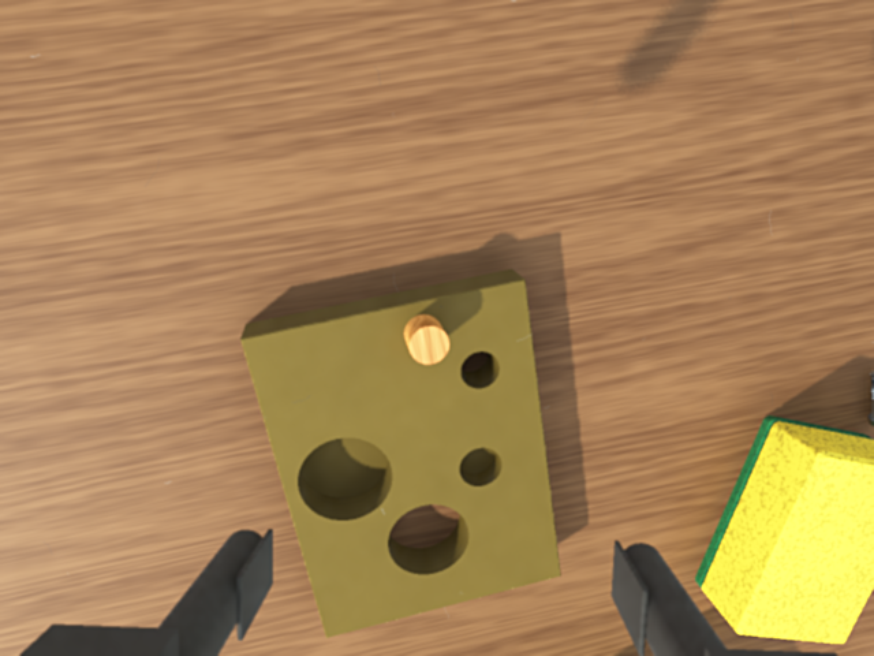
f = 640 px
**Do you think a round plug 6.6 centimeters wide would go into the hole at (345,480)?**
No.

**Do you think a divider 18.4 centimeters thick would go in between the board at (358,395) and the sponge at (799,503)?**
No.

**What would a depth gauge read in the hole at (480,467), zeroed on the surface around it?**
Roughly 1.1 centimeters.

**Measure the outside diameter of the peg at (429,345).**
Roughly 1.5 centimeters.

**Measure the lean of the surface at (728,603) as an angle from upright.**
Roughly 0 degrees.

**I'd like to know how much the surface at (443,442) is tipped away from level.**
Roughly 0 degrees.

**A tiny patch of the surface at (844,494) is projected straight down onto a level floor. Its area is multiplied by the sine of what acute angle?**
Roughly 90 degrees.

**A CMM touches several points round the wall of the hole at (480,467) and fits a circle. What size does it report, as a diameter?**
Roughly 1.9 centimeters.

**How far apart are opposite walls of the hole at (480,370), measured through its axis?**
Roughly 1.7 centimeters.

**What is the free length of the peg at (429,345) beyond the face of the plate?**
Roughly 1.5 centimeters.

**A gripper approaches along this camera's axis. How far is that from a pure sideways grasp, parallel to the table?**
Roughly 69 degrees.

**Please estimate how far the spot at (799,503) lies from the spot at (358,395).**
Roughly 20.6 centimeters.

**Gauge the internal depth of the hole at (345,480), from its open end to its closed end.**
Roughly 1.8 centimeters.

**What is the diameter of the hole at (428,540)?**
Roughly 3.7 centimeters.

